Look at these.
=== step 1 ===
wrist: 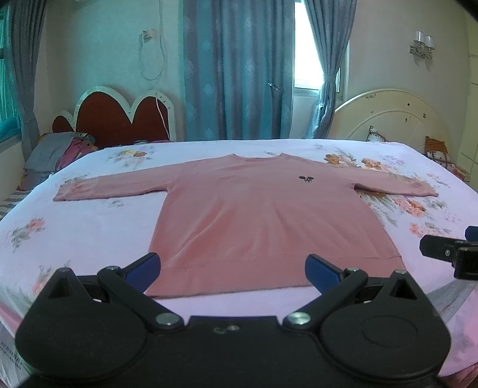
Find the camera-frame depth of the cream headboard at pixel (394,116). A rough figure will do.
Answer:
about 160 centimetres
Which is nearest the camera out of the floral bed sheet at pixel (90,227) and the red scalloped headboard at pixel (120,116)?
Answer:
the floral bed sheet
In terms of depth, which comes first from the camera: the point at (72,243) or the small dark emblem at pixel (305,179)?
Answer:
the point at (72,243)
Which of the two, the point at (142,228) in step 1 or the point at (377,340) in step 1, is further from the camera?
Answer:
the point at (142,228) in step 1
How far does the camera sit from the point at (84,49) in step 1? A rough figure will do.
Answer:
about 135 centimetres
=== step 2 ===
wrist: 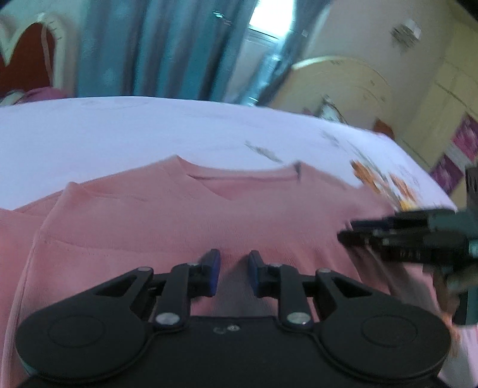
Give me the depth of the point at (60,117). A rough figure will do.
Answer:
about 25 centimetres
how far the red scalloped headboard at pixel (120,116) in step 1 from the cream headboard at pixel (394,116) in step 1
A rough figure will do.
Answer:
about 256 centimetres
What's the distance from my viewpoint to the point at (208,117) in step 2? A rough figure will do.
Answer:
about 36 centimetres
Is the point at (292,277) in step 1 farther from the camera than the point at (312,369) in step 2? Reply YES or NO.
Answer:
YES
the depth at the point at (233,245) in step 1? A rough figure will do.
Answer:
about 37 centimetres
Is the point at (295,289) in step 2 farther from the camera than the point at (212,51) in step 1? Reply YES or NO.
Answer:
NO
